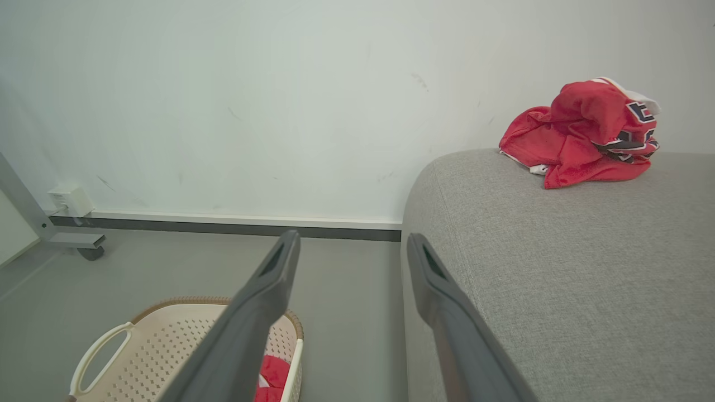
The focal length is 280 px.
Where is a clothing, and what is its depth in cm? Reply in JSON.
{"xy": [584, 137], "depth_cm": 31.4}
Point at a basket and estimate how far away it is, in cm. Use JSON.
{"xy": [167, 330], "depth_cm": 45.0}
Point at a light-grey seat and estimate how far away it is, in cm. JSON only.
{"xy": [579, 261], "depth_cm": 23.0}
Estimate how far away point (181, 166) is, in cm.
70.7
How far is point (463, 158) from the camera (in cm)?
43.4
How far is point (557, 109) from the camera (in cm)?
32.9
